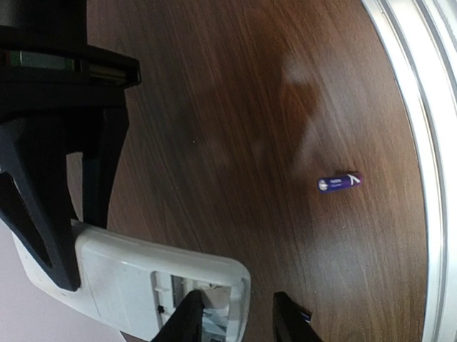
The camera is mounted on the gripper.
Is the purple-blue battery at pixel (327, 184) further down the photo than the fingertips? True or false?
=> False.
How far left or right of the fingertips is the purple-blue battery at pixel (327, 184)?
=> My estimate is 0.061 meters to the right.
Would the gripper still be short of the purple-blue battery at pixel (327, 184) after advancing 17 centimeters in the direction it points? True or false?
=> false
